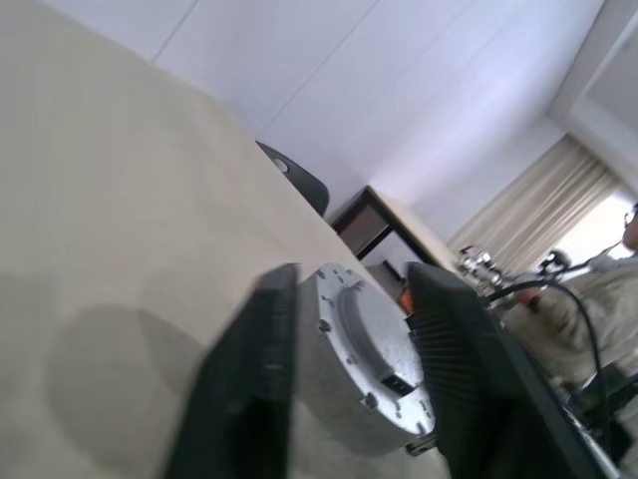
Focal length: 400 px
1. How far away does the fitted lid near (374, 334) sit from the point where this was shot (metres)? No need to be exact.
0.18 m or so.
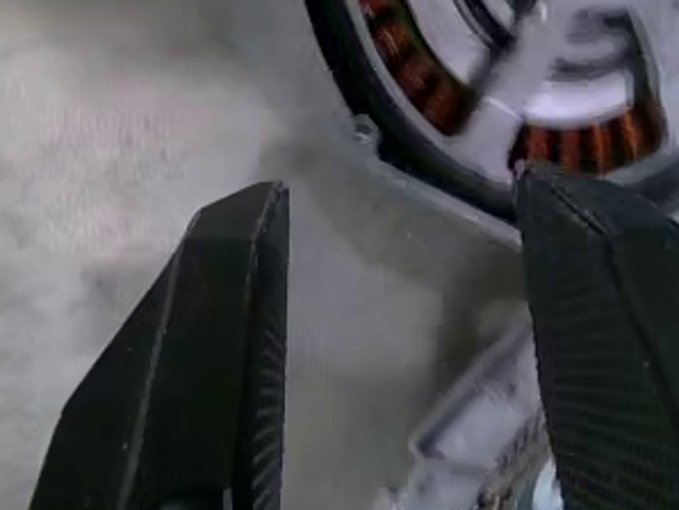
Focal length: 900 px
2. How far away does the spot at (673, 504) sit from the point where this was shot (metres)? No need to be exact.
0.07 m or so.
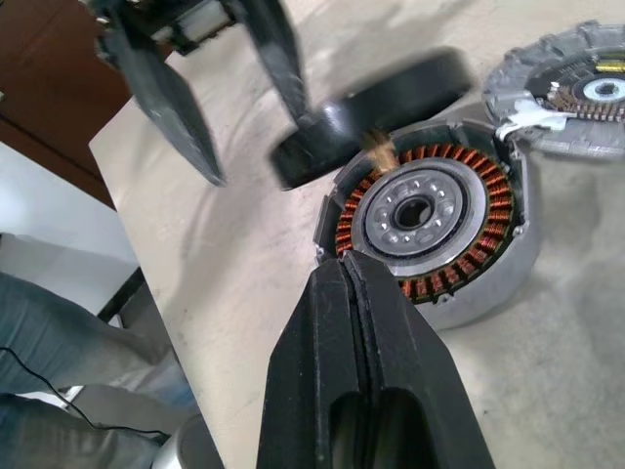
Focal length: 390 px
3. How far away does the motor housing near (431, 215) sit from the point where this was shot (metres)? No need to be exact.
0.15 m or so.
